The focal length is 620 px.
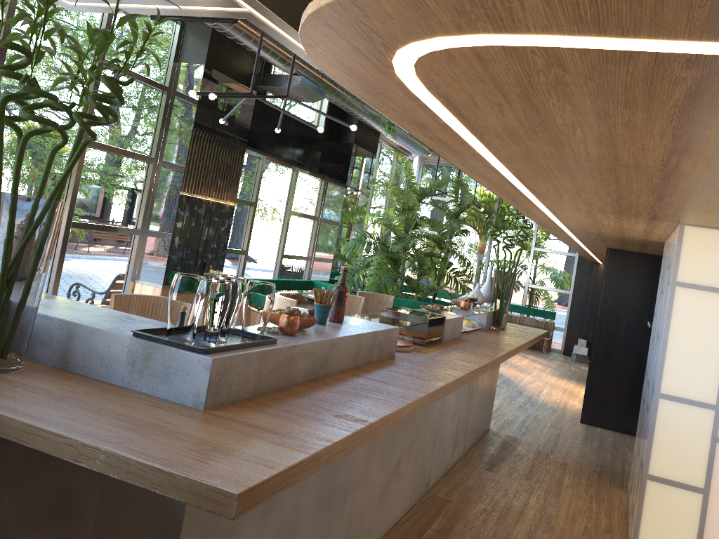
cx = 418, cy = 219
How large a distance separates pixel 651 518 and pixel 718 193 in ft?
6.91

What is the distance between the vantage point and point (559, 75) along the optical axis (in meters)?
1.35

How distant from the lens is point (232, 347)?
1.95 metres

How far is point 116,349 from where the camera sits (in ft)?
6.25

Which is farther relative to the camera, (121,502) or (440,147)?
(440,147)

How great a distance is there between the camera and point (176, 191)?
690 centimetres

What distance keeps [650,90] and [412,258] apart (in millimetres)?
9517

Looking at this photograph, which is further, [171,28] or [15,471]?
[171,28]

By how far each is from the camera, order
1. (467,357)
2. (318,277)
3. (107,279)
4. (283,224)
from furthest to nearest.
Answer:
(318,277) → (283,224) → (107,279) → (467,357)

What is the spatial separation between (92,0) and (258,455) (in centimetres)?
178

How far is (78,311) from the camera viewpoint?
2.17 m

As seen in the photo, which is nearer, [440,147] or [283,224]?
[440,147]

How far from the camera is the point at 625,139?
1.83 metres

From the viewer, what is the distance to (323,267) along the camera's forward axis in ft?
35.0

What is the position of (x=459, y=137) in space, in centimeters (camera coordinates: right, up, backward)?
(14, 29, -222)

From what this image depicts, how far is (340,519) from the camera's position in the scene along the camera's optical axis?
2866 mm

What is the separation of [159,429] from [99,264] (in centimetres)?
564

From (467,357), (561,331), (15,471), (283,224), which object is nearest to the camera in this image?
(15,471)

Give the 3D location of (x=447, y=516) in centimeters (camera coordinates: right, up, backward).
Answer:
(18, -186, -392)

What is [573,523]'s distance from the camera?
4135 mm

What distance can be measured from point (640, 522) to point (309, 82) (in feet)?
20.0

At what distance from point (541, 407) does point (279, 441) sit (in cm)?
647

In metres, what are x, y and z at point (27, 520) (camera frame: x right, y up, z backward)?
(-1.22, -0.94, -1.94)
